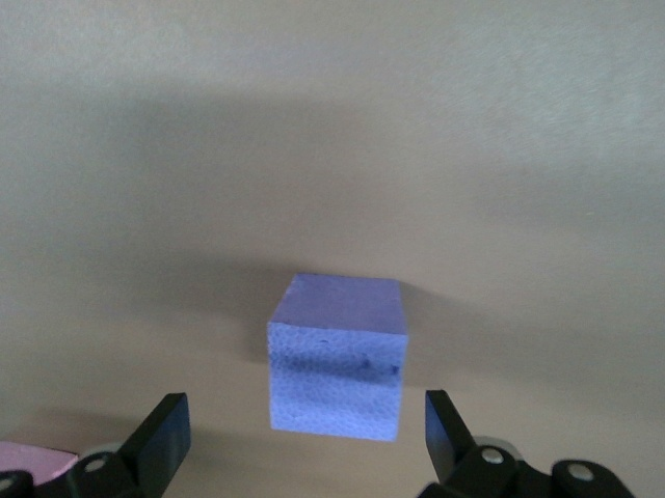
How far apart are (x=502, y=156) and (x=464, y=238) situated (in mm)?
45

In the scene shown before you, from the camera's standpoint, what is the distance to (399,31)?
18.4 cm

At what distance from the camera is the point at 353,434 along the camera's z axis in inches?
7.18

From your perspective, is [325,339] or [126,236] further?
[126,236]

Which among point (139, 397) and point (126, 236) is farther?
point (139, 397)

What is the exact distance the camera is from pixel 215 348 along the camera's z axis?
0.825 feet

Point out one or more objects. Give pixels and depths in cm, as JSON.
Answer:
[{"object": "purple block", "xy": [337, 357], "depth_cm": 17.1}, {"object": "brown table", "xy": [333, 126], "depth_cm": 20.1}, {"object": "light pink block", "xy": [32, 457], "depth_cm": 29.0}]

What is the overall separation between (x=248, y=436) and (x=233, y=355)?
6.7cm

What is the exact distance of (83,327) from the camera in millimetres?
258

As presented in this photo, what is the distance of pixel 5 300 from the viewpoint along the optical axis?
0.254 meters

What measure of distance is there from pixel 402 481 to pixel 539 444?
0.094 metres

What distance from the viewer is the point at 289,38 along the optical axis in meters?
0.190

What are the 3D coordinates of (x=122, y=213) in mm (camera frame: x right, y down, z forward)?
(-121, -21, 226)

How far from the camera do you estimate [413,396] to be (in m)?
0.251

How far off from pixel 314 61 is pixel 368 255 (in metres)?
0.102

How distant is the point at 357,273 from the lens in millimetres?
226

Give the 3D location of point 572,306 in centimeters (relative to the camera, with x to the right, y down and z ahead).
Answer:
(13.1, 3.1, 22.0)

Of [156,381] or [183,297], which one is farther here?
[156,381]
